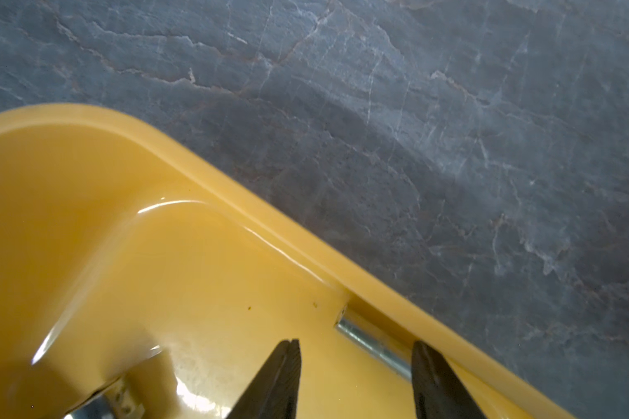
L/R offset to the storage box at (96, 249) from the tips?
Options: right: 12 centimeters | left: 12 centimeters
left: 12 centimeters
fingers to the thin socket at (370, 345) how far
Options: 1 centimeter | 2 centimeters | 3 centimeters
3 centimeters
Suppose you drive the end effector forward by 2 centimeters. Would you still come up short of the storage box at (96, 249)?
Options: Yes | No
Yes
